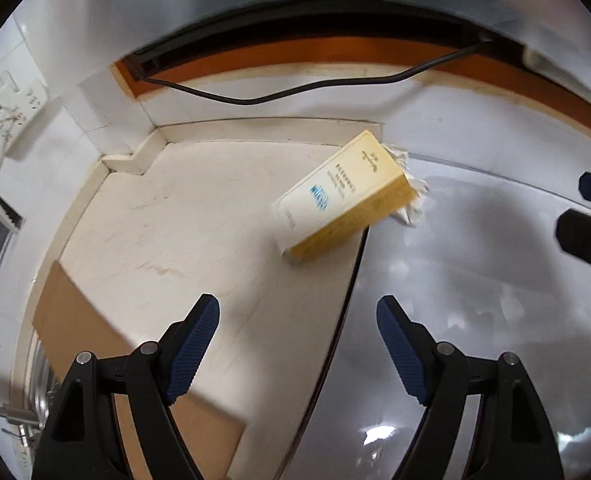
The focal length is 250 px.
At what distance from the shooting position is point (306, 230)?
22.2 centimetres

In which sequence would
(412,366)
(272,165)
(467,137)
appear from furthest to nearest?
(272,165) > (467,137) > (412,366)

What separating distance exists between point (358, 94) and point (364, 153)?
0.11m

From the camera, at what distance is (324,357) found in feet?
0.68

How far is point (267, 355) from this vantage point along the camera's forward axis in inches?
8.51

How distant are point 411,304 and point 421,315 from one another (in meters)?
0.01

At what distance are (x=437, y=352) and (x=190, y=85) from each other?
0.41m

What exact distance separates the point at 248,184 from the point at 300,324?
0.19 meters

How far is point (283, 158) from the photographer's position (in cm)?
33.0

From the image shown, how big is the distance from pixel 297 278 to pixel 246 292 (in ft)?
0.18

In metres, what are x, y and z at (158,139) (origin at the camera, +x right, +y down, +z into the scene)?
(-0.285, -0.204, 0.429)

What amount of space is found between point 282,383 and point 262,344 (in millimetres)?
43

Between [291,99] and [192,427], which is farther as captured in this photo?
[291,99]

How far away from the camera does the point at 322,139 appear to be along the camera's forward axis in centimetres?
32.7

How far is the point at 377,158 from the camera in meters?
0.18

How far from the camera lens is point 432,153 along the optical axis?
0.27 metres

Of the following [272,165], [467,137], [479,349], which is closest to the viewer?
[479,349]

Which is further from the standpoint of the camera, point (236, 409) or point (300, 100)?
point (300, 100)

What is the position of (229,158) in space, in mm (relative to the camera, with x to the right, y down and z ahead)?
(-104, -127, 364)

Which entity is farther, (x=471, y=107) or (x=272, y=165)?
(x=272, y=165)

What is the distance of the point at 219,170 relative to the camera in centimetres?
35.4

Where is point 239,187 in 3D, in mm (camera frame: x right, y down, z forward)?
(-76, -70, 323)

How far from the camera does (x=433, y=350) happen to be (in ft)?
0.23
